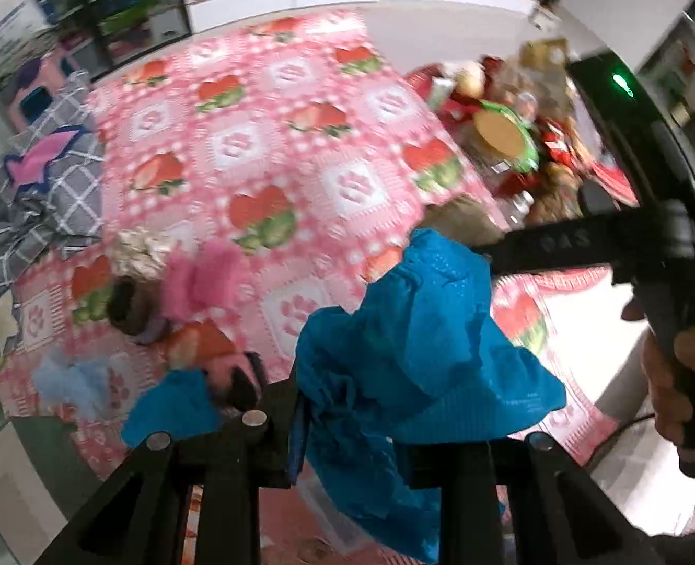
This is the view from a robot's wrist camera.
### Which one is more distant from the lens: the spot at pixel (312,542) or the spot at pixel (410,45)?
spot at pixel (410,45)

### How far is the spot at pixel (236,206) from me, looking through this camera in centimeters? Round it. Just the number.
37

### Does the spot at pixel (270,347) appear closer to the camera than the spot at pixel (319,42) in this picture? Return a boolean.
true

